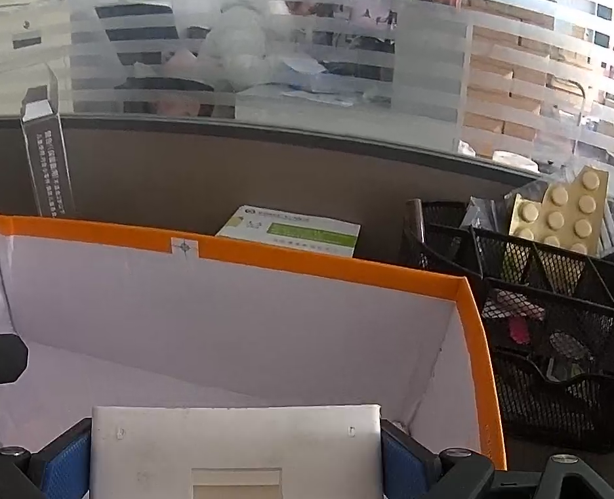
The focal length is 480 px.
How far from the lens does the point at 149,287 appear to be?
254 millimetres

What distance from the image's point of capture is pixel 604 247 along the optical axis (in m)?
0.297

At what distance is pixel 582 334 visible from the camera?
239 mm

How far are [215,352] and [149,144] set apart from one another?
0.181 meters

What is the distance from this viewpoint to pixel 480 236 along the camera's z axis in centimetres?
28.9

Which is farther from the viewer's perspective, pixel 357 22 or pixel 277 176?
pixel 277 176

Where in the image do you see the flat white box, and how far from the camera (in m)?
(235, 469), 0.112 m

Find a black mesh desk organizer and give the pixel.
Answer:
[572, 321]

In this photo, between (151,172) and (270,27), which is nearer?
(270,27)

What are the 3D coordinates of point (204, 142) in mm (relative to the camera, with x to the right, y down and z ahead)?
(-73, -80, 350)

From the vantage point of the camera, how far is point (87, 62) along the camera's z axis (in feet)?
1.130

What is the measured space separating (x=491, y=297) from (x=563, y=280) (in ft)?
0.274

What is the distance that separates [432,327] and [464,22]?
0.640ft

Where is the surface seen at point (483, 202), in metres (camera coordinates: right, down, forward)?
(0.114, -0.032, 0.301)

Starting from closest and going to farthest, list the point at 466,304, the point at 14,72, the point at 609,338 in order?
the point at 466,304 < the point at 609,338 < the point at 14,72

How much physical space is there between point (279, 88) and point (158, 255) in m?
0.154

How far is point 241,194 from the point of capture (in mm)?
361

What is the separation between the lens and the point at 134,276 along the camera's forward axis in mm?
253

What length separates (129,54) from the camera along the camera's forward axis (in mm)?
337
